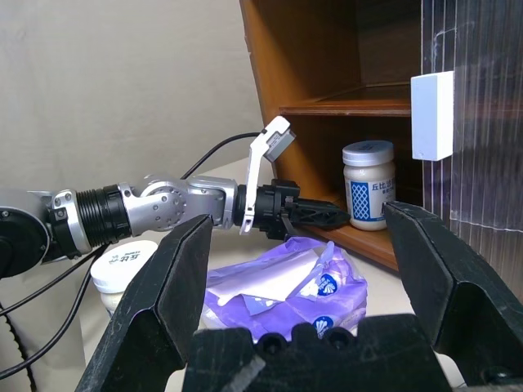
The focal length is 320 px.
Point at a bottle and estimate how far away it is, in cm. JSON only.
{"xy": [369, 171], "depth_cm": 33.2}
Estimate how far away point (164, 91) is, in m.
0.847
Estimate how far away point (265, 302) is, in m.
0.243
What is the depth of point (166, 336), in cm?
7.0
